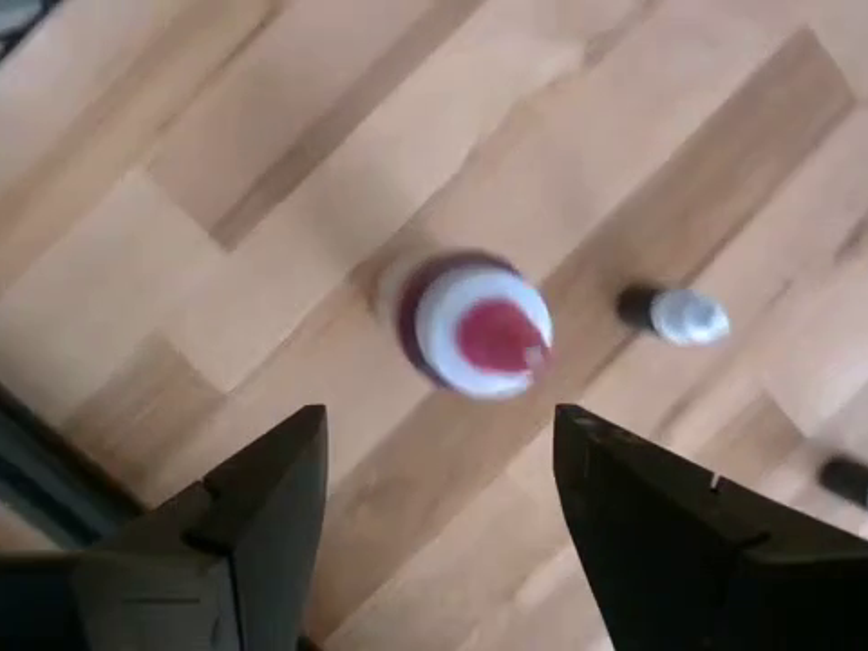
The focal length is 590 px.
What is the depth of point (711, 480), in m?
0.074
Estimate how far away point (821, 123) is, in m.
0.230
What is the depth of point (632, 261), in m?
0.228
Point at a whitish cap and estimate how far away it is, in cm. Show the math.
Position in the image: (476, 326)
Endpoints: (416, 331), (552, 331)
Span in pixels = 552 - 416 = 136 px
True span ≈ 2.9 cm
Depth = focal length * true span / span in pixels = 590 * 2.9 / 136 = 12.6 cm
